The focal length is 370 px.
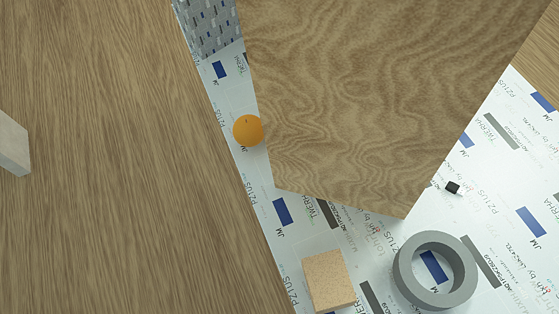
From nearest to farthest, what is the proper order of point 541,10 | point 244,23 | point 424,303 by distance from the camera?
point 541,10 → point 244,23 → point 424,303

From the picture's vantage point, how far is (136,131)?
5.024 feet

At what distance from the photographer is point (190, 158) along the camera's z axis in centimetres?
144.7

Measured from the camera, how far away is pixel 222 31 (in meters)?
0.820

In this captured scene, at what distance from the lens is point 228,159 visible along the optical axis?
1431 millimetres

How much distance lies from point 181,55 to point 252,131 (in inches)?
47.40

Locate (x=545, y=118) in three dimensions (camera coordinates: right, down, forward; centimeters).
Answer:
(51.1, -7.5, 70.1)

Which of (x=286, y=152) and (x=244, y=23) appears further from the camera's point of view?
(x=286, y=152)

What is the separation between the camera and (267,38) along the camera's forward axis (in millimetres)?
348

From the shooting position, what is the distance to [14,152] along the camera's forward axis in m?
1.413

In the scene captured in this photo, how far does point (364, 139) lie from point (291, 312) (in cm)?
86.8

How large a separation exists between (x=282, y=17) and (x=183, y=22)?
535 mm

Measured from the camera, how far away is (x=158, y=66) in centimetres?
169.9

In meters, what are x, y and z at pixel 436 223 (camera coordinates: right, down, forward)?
(0.266, 0.113, 0.620)

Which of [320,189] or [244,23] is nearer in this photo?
[244,23]

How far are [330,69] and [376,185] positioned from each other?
24.5 cm

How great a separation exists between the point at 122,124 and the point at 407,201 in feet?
4.372

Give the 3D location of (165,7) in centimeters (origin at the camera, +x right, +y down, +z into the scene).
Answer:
(-59.2, -78.0, 189.9)

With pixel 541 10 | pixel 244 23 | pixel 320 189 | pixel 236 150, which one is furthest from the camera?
pixel 236 150

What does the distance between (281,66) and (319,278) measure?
0.321 m

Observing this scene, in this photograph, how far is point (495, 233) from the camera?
0.604 meters

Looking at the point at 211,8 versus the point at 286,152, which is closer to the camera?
the point at 286,152

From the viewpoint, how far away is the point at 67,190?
1419 mm
